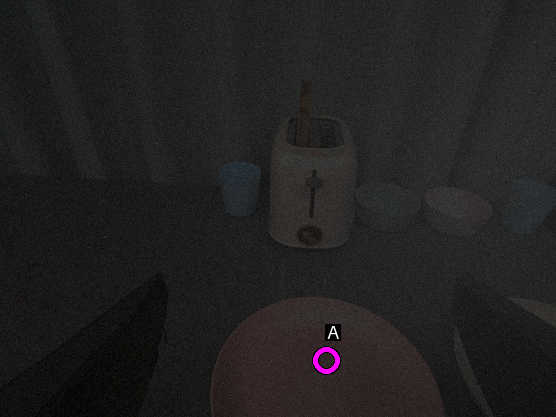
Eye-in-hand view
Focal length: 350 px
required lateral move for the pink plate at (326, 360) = right
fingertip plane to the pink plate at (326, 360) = 18.2 cm
